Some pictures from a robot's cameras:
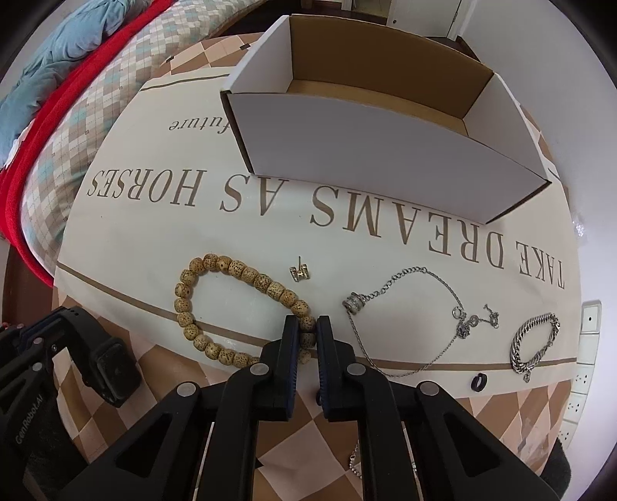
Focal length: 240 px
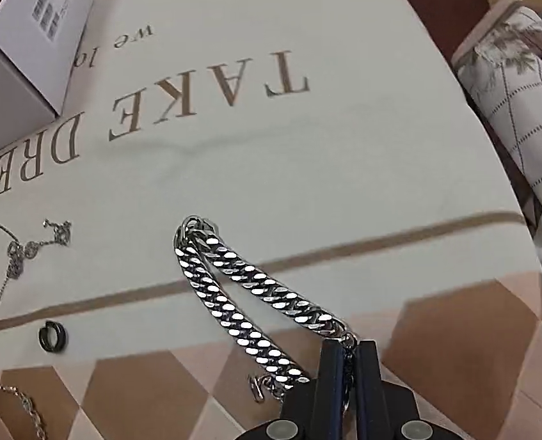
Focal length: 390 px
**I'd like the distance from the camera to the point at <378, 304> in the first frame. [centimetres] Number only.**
13.1

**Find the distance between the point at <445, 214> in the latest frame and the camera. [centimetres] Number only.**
13.5

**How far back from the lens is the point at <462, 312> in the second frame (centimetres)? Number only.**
12.1

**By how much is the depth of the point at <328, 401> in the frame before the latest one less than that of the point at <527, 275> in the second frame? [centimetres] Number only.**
5.6

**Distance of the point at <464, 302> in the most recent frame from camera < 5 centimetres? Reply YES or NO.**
NO

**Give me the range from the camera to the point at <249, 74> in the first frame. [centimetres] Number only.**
9.3

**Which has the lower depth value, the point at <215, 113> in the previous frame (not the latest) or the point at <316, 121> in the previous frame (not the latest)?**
point at <316, 121> in the previous frame (not the latest)

